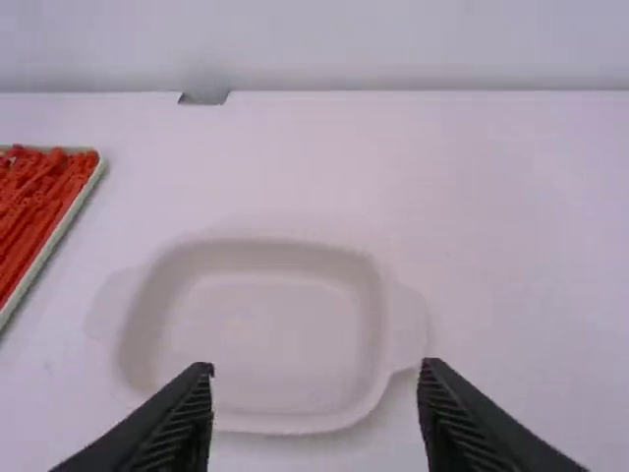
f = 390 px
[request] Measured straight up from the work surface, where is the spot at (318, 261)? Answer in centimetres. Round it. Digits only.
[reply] 2
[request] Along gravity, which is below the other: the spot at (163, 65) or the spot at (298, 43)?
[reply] spot at (163, 65)
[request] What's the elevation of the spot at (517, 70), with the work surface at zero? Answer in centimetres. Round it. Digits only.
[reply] 2
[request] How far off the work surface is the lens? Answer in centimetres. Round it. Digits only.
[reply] 28
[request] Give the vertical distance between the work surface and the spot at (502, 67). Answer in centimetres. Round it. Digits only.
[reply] 2
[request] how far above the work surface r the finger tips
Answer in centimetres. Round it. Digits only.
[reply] 19
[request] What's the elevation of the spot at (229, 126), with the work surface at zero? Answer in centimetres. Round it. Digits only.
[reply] 0
